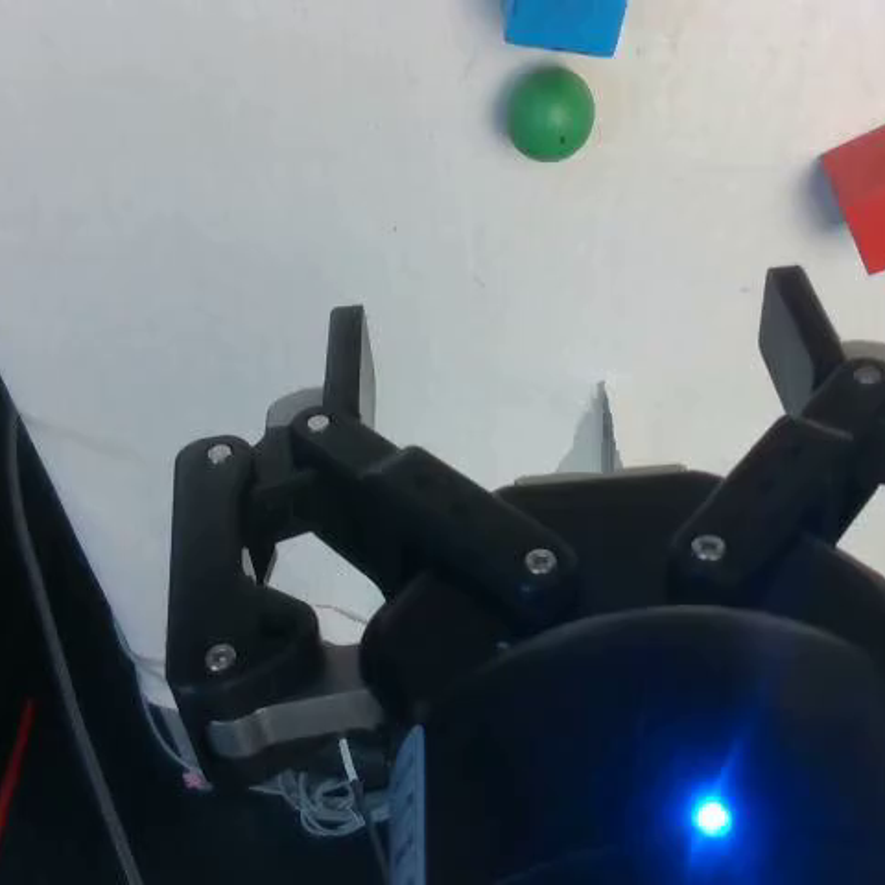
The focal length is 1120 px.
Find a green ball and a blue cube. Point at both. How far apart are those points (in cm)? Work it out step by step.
Green ball: at (550, 102), depth ≈ 52.8 cm
Blue cube: at (566, 26), depth ≈ 48.0 cm
Offset in the image plane ≈ 1.7 cm
Depth offset = 52.8 − 48.0 = 4.8 cm
Straight-line distance = √(offset in the image plane² + depth offset²) = √(1.7² + 4.8²) = 5.1 cm
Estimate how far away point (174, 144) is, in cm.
58.7
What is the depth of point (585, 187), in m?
0.60
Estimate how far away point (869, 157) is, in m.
0.56
